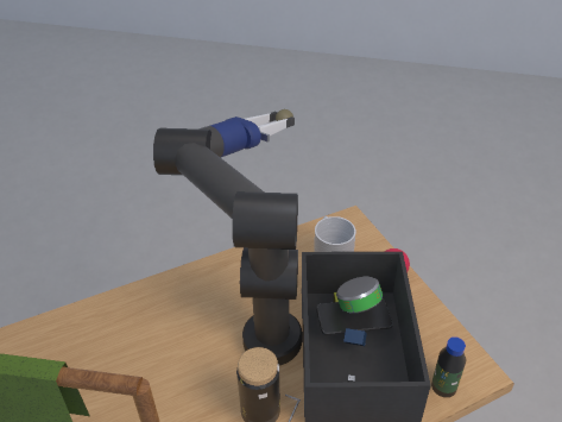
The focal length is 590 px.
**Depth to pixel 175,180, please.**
~270.6 cm

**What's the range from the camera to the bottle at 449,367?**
~100.5 cm

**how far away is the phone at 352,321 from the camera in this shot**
~114.0 cm

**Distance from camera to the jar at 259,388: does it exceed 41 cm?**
yes

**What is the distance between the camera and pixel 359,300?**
~109.8 cm

